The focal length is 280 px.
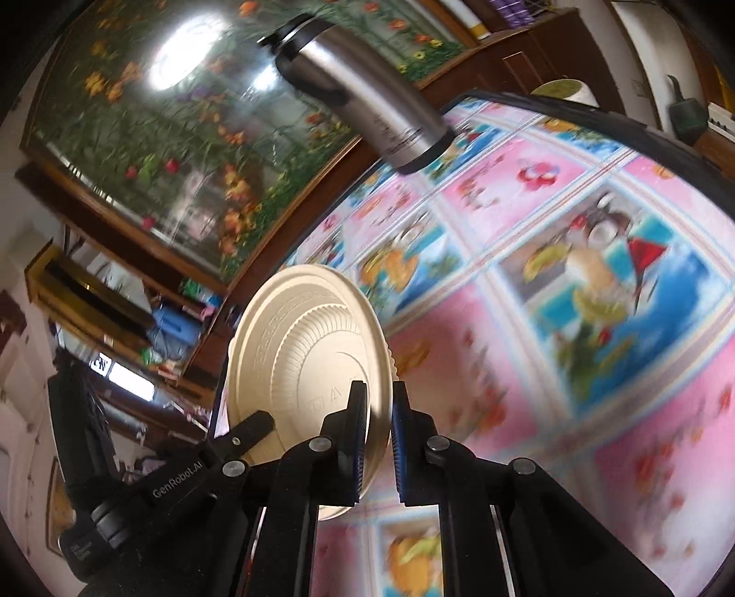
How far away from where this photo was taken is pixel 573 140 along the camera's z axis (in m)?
0.18

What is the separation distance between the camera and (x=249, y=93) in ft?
2.77

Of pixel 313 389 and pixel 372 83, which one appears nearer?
pixel 313 389

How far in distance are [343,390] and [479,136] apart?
36.0cm

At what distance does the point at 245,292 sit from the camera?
4.822 feet

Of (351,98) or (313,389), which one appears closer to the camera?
(313,389)

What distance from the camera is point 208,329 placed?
4.763 feet

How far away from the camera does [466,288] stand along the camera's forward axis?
0.21 meters

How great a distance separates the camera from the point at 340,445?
7.8cm

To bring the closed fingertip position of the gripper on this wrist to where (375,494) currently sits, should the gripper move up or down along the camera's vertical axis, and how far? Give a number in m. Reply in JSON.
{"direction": "down", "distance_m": 0.091}

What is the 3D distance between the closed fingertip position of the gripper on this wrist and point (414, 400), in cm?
7.6

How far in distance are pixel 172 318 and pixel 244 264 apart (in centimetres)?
67.2

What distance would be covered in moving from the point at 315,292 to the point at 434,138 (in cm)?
31.7

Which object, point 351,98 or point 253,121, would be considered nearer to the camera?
point 351,98

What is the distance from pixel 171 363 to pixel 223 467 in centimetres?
216.0

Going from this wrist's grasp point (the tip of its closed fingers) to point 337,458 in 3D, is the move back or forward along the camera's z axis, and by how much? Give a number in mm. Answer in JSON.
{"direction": "back", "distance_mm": 55}

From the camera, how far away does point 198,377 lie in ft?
6.36

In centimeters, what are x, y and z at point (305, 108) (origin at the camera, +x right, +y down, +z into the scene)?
(-29.9, -89.8, 95.6)

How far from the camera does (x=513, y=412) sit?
0.14 metres

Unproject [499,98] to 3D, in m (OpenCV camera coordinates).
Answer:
(0.197, -0.342, 0.315)

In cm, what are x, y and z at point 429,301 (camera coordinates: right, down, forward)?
(4.6, -1.2, 23.4)

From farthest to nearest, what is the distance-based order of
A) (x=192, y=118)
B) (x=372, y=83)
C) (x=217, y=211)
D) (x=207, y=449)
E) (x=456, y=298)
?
(x=217, y=211)
(x=192, y=118)
(x=372, y=83)
(x=456, y=298)
(x=207, y=449)

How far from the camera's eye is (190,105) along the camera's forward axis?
2.595 feet

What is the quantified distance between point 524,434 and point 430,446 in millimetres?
87

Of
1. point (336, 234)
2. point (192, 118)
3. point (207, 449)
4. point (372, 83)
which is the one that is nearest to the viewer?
point (207, 449)

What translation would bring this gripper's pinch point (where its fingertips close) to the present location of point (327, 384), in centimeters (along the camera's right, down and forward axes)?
(-3.2, 0.9, 5.1)

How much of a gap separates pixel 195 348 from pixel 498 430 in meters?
1.87
